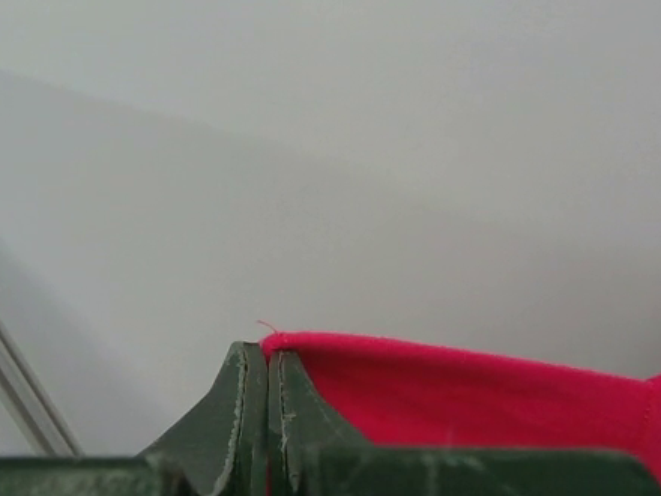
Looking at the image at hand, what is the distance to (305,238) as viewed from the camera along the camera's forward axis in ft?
1.804

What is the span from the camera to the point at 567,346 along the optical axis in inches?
23.41

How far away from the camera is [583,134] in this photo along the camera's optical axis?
21.41 inches

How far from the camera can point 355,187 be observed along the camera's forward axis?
54.1 centimetres

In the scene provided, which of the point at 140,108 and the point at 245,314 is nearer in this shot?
the point at 140,108

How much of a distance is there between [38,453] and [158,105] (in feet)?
1.184

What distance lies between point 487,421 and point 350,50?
393 millimetres

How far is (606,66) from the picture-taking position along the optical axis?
0.531 metres

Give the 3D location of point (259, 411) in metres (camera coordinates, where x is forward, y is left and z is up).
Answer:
(0.097, 0.012, -0.027)

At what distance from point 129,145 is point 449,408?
419 mm

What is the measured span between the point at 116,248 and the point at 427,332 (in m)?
0.309

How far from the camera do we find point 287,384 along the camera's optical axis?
0.361ft

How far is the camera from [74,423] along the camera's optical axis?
23.08 inches

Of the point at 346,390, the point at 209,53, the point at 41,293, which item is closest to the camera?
the point at 346,390

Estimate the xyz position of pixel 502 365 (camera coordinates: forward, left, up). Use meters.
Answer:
(0.188, -0.054, -0.037)

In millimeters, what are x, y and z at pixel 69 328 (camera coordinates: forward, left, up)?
(557, 257, -79)

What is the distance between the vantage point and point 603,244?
0.570 metres

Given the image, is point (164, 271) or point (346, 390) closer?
point (346, 390)

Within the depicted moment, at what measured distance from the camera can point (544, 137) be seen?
54.2 cm

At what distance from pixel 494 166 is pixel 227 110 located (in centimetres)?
24.2

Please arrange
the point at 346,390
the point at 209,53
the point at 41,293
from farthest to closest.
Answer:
the point at 41,293 > the point at 209,53 > the point at 346,390

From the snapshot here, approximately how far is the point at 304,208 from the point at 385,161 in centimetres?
8.3
